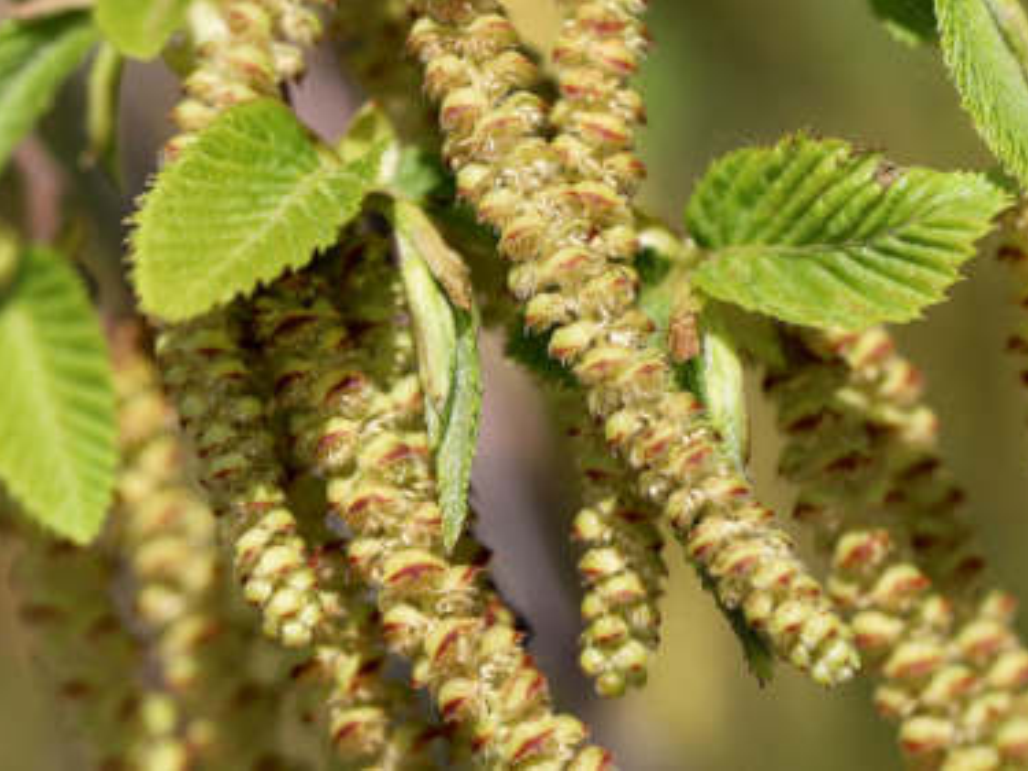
The sunlit leaf @ (834, 231) sits 24 centimeters from the camera.
The drooping catkin chain @ (612, 558) sits 23 centimeters from the camera.
The photo places the green leaf @ (442, 366) at a depth of 23 centimeters.
Measured point to point, the yellow-green catkin @ (242, 470) and the drooping catkin chain @ (612, 558) are 4 centimeters apart.
